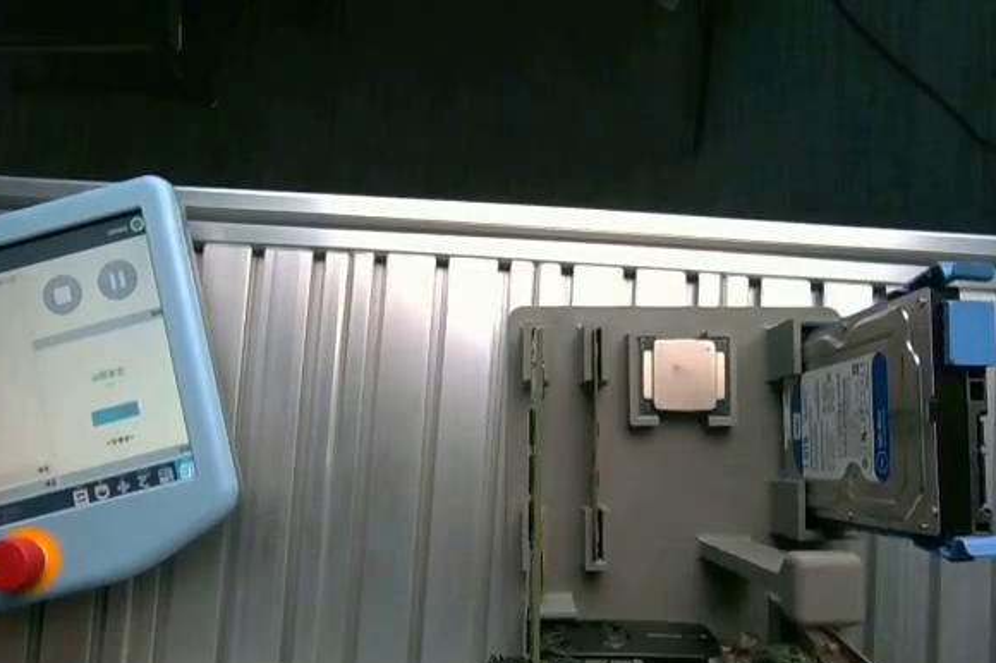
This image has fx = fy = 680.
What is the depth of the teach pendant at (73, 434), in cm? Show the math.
True size ≈ 22.7 cm
Endpoints: (29, 207), (103, 585)
Size in the image = √((103 − 29)² + (585 − 207)²) = 385 px
Distance = focal length × true size ÷ size in the image = 680 × 22.7 ÷ 385 = 40.1 cm
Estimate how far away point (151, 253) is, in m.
0.393
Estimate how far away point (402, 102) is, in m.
1.315
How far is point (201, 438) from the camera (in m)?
0.384
